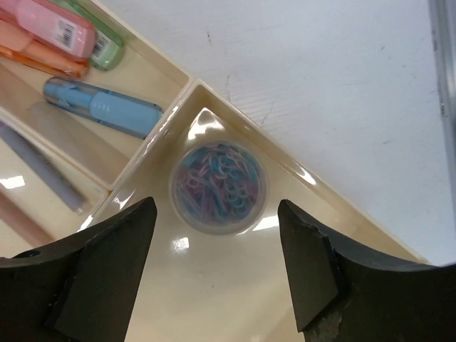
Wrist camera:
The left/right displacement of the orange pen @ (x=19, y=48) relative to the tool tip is 13 centimeters left.
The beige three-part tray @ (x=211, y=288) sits 11 centimeters from the gripper's fingertips.
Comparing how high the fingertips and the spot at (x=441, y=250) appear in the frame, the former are higher.
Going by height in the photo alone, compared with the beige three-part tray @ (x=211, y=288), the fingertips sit higher.
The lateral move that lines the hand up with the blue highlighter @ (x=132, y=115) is 6 centimeters left.
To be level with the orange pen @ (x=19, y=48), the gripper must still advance 10 centimeters.
